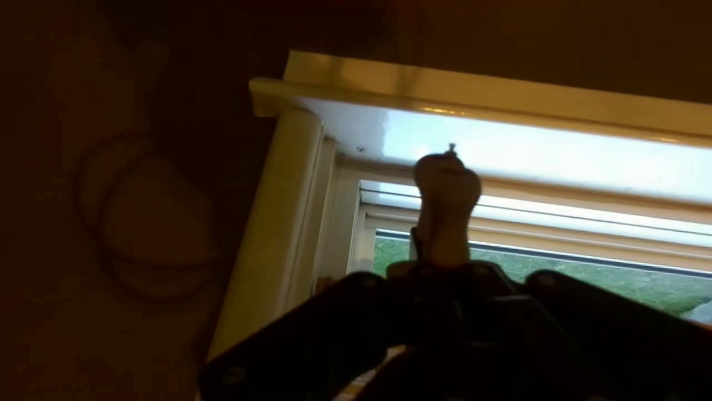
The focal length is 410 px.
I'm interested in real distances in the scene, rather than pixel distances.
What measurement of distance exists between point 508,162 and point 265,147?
0.801 ft

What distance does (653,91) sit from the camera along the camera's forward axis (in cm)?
44.7

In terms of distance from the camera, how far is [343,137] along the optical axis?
0.403 meters

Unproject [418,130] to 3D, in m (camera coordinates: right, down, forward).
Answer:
(0.057, -0.068, 0.388)

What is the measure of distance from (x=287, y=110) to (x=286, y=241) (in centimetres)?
12.8

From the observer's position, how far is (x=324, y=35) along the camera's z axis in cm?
45.0

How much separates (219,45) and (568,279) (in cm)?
42.7

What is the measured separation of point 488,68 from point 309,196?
247 mm

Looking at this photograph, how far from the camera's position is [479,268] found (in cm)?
12.9

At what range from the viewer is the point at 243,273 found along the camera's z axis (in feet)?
0.979

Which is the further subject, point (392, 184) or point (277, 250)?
point (392, 184)

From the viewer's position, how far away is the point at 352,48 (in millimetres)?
444

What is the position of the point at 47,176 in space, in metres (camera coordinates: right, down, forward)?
(-0.285, -0.024, 0.374)

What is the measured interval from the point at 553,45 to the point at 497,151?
164mm

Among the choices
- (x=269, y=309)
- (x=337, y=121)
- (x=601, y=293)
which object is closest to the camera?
(x=601, y=293)

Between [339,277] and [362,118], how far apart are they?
0.148 meters

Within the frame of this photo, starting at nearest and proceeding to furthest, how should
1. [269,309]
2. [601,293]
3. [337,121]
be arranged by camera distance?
[601,293] < [269,309] < [337,121]

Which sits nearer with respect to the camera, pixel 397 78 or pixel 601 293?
pixel 601 293

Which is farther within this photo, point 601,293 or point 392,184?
point 392,184

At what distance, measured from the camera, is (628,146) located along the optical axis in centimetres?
38.0

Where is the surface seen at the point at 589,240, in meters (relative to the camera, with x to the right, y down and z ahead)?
(0.265, 0.043, 0.468)

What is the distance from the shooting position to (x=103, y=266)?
1.132 ft

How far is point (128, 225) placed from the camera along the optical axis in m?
0.360
